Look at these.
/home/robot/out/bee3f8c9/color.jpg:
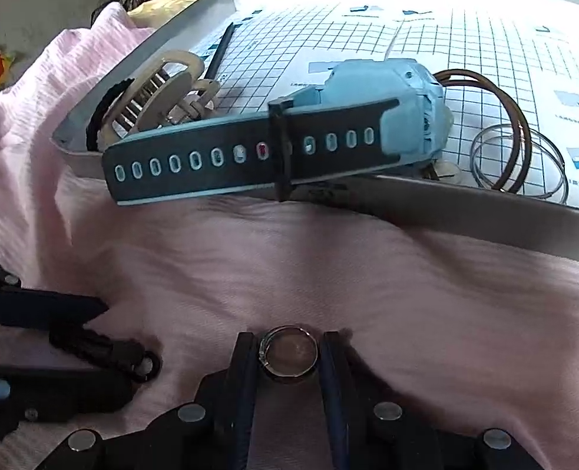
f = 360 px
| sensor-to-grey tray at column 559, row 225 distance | 9 centimeters |
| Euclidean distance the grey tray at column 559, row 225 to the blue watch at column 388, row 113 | 6 centimeters |
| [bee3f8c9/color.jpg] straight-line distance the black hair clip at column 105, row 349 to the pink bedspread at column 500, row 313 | 13 centimeters |
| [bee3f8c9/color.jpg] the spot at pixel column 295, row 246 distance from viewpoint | 12 centimeters |
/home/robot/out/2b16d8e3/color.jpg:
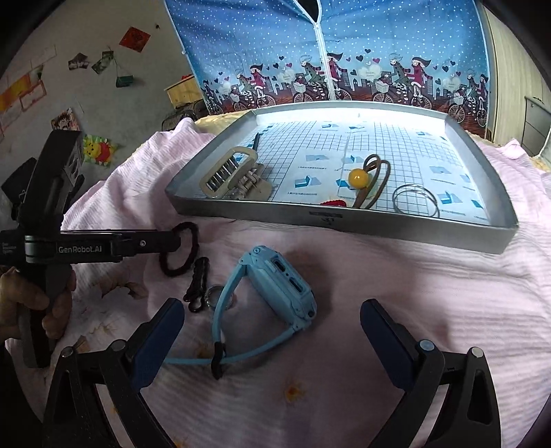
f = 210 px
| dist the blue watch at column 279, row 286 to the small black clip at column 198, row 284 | 7 centimeters |
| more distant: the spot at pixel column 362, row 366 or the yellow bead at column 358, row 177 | the yellow bead at column 358, row 177 |
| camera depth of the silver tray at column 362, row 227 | 14 centimeters |
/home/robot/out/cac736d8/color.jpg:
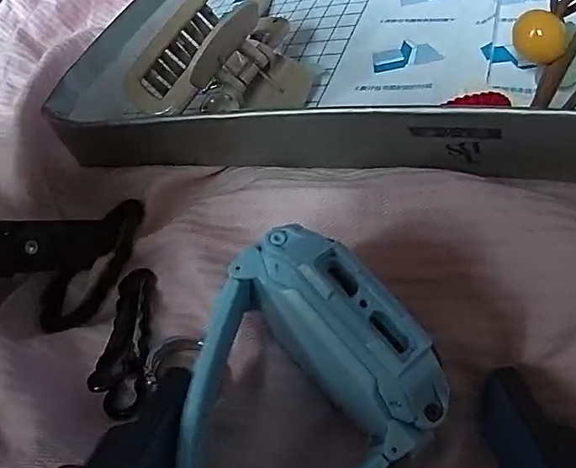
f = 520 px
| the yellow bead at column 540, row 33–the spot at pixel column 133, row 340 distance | 15 centimeters |
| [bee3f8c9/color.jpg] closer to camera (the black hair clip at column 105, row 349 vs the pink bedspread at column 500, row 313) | the pink bedspread |
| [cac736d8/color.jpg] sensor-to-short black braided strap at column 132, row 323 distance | 15 centimeters |
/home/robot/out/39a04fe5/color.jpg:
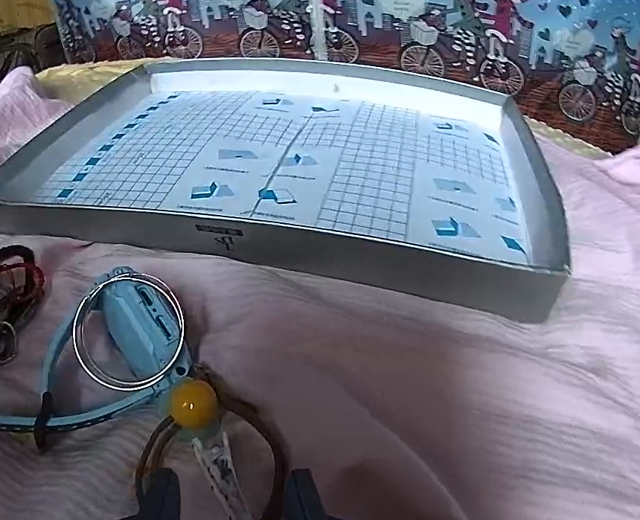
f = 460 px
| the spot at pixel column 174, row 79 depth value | 42 centimeters |
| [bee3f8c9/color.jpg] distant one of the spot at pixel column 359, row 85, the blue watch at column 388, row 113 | the spot at pixel column 359, row 85 |
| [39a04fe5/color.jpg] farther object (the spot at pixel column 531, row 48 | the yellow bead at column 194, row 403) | the spot at pixel column 531, row 48 |
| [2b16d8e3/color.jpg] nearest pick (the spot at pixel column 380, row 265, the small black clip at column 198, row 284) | the spot at pixel column 380, row 265 |
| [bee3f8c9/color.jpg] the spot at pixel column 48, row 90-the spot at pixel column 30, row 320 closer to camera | the spot at pixel column 30, row 320 |
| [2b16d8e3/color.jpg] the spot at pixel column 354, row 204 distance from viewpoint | 17 centimeters |
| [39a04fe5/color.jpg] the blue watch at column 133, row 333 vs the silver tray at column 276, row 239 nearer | the blue watch |
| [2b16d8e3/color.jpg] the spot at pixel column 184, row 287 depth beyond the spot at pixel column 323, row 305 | 4 centimeters |
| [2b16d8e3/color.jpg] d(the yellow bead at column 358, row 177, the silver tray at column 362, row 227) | 5 centimeters |
